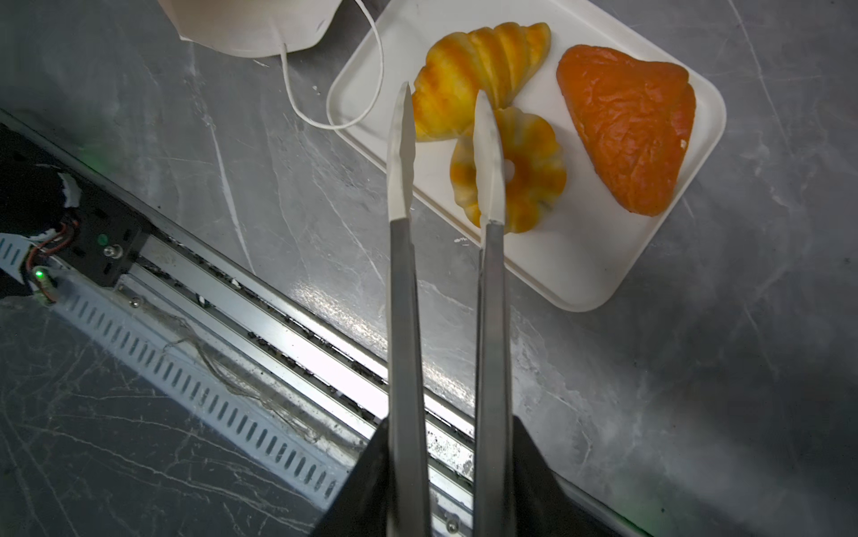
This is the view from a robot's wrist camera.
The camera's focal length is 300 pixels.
Would tapping the orange-brown pastry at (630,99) from the right move it closer to the middle of the image? -> Yes.
If you ran np.flipud on the photo, which side would the tray at (573,258) appear on, left or right? -> Right.
Want the orange-brown pastry closer to the image centre? Push it from which side, right or left? -> Right.
